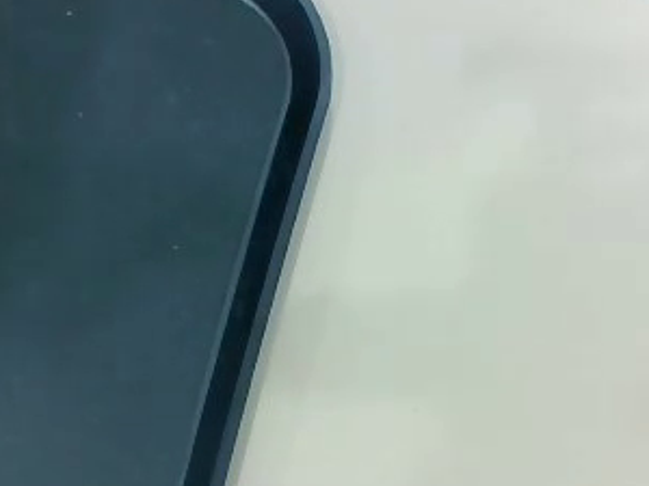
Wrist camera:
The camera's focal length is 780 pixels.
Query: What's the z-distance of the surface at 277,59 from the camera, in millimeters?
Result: 300 mm
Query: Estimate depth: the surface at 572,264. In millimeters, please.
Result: 301 mm
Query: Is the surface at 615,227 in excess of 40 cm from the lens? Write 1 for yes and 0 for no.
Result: 0
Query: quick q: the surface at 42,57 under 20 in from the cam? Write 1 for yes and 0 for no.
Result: 1
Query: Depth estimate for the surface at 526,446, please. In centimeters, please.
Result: 28.7 cm
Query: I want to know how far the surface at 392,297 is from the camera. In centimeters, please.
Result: 29.1 cm
